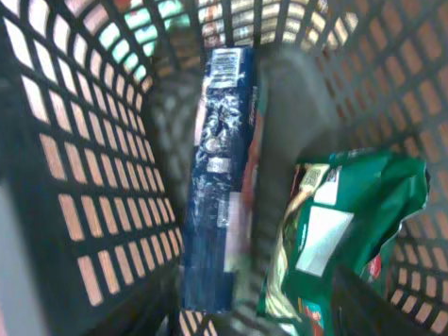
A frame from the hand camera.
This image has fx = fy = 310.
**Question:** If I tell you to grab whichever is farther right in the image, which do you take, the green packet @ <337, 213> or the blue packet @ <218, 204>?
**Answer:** The green packet.

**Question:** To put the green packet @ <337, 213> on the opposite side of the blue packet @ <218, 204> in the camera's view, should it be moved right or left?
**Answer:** Left.

